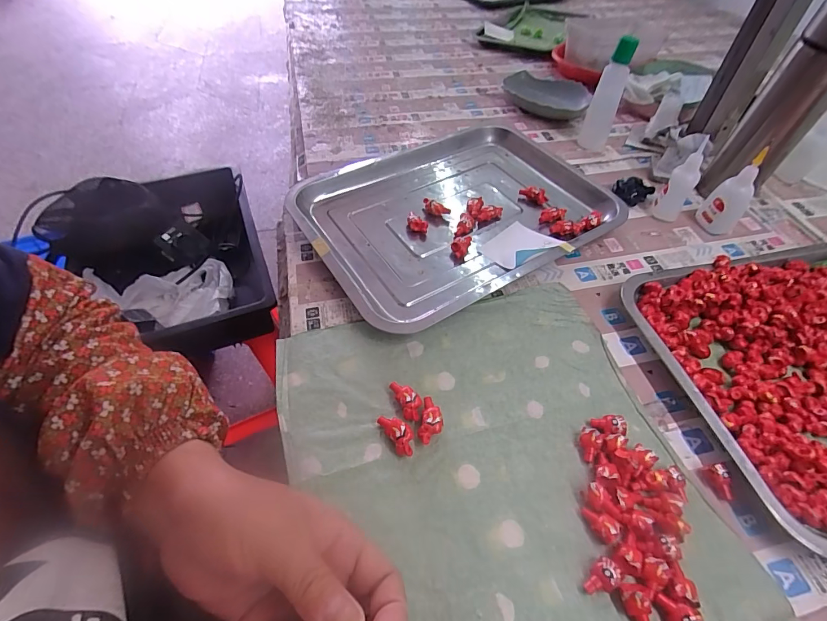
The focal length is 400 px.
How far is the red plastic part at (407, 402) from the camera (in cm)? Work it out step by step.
Edges: (395, 381), (415, 422)
True span ≈ 3.8 cm
Apparent span = sqrt((415 - 395)^2 + (422 - 381)^2) = 46 px
Depth = focal length * true span / apparent span = 400 * 3.8 / 46 = 33.0 cm
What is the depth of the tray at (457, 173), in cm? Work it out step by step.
Edges: (366, 322), (612, 192)
True span ≈ 33.8 cm
Apparent span = sqrt((612 - 366)^2 + (322 - 192)^2) = 278 px
Depth = focal length * true span / apparent span = 400 * 33.8 / 278 = 48.6 cm
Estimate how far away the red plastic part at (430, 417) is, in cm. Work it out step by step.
Edges: (431, 397), (423, 444)
True span ≈ 3.9 cm
Apparent span = sqrt((431 - 423)^2 + (444 - 397)^2) = 48 px
Depth = focal length * true span / apparent span = 400 * 3.9 / 48 = 32.5 cm
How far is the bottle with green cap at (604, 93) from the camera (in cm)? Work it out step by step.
Edges: (630, 35), (588, 149)
True span ≈ 16.9 cm
Apparent span = sqrt((630 - 588)^2 + (149 - 35)^2) = 121 px
Depth = focal length * true span / apparent span = 400 * 16.9 / 121 = 55.9 cm
